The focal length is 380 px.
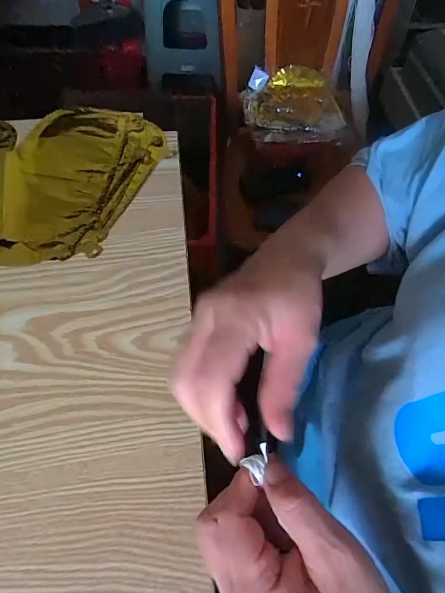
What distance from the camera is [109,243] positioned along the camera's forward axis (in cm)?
38.5

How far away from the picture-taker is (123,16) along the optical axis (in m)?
1.761

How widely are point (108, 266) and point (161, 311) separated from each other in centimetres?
7.3

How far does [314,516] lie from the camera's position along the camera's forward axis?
0.656 ft

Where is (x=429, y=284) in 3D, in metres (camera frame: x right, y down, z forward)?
(0.143, -0.009, 0.249)

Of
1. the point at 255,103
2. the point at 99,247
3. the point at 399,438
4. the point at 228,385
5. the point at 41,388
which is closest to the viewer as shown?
the point at 228,385

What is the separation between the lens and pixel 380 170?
31.9 centimetres

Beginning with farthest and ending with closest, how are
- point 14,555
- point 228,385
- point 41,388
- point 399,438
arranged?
point 41,388
point 14,555
point 399,438
point 228,385

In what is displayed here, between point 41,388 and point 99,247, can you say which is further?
point 99,247

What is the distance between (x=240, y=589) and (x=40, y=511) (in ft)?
0.525

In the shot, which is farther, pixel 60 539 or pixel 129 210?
pixel 129 210

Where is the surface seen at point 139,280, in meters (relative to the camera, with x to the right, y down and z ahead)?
(-0.078, -0.017, 0.366)

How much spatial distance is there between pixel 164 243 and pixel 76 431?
0.181 m

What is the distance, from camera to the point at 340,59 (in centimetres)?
91.5

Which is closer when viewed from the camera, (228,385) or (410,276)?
(228,385)

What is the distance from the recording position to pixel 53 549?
27.7 centimetres

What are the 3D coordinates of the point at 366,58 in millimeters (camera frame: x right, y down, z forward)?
(401, -666, 950)

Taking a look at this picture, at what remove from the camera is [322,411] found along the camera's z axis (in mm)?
379

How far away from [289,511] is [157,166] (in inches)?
14.50

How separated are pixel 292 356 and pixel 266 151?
2.453 ft

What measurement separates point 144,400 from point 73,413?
0.054 m

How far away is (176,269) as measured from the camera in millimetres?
371

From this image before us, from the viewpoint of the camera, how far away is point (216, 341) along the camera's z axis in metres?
0.197
